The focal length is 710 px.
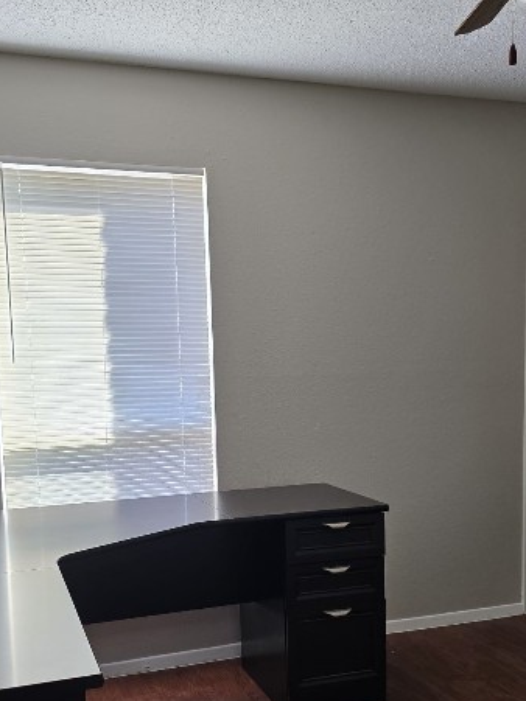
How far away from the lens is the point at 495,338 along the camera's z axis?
3766 millimetres

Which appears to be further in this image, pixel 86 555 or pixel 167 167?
pixel 167 167

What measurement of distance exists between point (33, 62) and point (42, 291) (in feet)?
2.94

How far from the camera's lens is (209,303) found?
3225 mm

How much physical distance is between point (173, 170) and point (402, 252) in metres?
1.17

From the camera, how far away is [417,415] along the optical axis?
142 inches

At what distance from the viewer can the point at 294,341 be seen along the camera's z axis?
337 centimetres

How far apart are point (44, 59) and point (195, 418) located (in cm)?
158

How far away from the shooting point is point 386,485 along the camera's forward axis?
3521 mm

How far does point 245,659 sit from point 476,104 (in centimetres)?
290

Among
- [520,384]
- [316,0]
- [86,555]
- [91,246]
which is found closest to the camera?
[86,555]

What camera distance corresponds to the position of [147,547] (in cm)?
269

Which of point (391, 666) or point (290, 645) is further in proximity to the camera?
point (391, 666)

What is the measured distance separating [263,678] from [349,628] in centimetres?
46

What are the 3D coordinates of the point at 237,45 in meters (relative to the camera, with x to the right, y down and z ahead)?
(-0.10, -1.17, 2.97)

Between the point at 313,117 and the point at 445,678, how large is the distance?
258 cm

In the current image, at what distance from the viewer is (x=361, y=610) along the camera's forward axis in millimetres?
2709

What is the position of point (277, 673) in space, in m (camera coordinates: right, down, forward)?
(0.06, 1.28, 2.68)

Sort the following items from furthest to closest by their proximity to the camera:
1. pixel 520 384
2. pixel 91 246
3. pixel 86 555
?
pixel 520 384 > pixel 91 246 > pixel 86 555

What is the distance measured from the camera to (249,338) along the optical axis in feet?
10.8

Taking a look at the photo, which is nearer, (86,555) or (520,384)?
(86,555)

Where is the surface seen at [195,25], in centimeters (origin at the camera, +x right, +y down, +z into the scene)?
(-25, -116, 277)

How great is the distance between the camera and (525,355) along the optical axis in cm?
381
